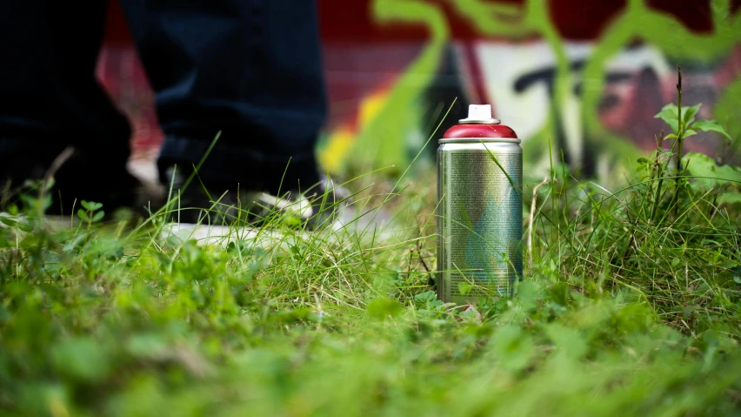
Q: So how far away from us is the spray paint can at (478,209) in this picture in millimetres? A rough figure will do. Leave out the unit.
A: 569
Q: Which is farther away in this picture, pixel (294,273) or pixel (200,85)?
A: pixel (200,85)
Q: How far does the camera sit from the red cap on can at (479,125) in millimetres? A rough figure will do. Leave out the unit.
A: 576
Q: How far is the red cap on can at (479,125) located from pixel (294,273) in millimetres? A rough figure will do. Leave out the unit.
A: 190
